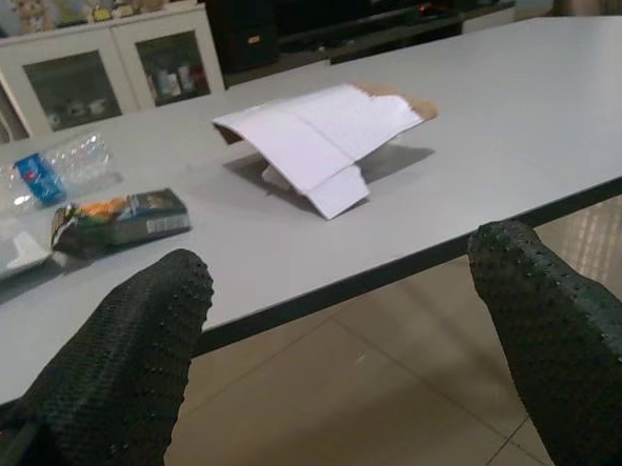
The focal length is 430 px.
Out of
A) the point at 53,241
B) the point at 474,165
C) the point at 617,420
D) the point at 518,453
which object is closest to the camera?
the point at 617,420

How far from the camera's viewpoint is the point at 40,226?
38.6 cm

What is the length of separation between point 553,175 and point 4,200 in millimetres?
490

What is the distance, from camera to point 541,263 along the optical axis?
75 millimetres

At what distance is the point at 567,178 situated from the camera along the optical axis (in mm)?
307

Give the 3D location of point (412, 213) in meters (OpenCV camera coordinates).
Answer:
(0.071, -0.014, 0.298)

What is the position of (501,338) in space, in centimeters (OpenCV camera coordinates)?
(3.9, 2.2, 8.6)

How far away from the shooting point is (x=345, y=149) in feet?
1.117

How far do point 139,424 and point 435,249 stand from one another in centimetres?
22.2

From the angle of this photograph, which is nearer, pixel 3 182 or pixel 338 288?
pixel 338 288

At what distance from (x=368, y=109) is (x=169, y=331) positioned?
329 millimetres

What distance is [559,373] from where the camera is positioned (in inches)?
2.63

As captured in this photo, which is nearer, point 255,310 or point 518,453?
point 255,310

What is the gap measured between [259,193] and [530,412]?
1.033ft

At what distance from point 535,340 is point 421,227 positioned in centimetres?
21.0

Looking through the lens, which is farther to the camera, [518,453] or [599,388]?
[518,453]

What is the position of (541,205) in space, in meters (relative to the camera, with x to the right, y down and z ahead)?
(0.154, -0.018, 0.281)

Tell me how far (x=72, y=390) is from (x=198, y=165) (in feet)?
1.387

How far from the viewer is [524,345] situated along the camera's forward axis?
7.7cm

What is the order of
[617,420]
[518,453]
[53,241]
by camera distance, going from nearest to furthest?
[617,420] → [53,241] → [518,453]

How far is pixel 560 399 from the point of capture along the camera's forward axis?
67mm

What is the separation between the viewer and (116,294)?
2.92 inches

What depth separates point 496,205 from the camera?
289 mm
